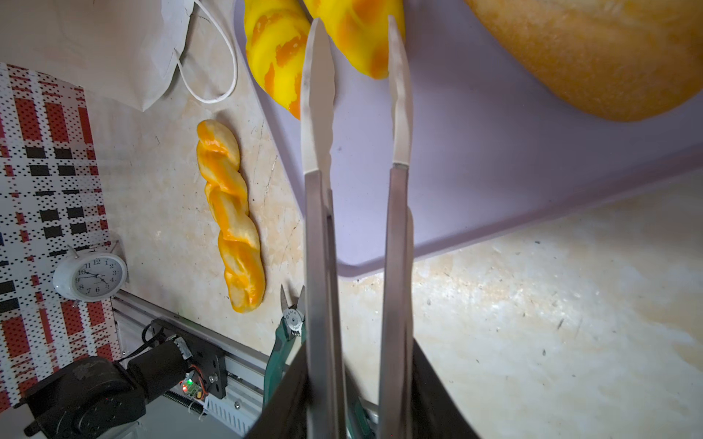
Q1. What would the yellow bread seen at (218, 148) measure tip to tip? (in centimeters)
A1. Approximately 19.6 cm

